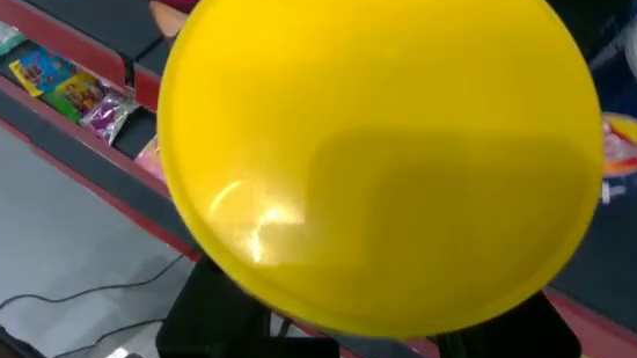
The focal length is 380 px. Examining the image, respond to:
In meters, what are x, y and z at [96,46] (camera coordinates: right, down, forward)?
(-0.264, -0.157, 0.443)

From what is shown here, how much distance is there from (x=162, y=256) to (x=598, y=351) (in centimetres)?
115.1

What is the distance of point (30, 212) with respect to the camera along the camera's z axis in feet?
4.16

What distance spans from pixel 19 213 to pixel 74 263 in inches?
11.00

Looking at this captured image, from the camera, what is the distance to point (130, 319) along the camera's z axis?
114.6cm

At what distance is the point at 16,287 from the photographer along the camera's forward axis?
45.92 inches

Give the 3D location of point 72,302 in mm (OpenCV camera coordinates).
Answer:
(-767, 386, 1164)

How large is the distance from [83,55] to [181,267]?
33.96 inches

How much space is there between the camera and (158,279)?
1.18 m

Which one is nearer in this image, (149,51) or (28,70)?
(149,51)

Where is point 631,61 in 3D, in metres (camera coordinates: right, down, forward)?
(0.142, -0.053, 0.174)

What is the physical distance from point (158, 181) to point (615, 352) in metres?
0.80

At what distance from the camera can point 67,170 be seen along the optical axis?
1.27 metres

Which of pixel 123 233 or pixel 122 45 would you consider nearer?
pixel 122 45

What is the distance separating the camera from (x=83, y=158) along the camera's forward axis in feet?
4.22

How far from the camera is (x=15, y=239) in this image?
4.022ft

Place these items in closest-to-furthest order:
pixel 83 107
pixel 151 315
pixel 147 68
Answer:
1. pixel 147 68
2. pixel 83 107
3. pixel 151 315

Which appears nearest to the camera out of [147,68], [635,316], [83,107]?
[635,316]

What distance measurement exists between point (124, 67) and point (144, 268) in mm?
927

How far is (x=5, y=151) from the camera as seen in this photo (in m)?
1.36

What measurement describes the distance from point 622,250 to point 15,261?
1.52 meters

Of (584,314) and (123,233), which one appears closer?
(584,314)

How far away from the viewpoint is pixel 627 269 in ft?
1.12
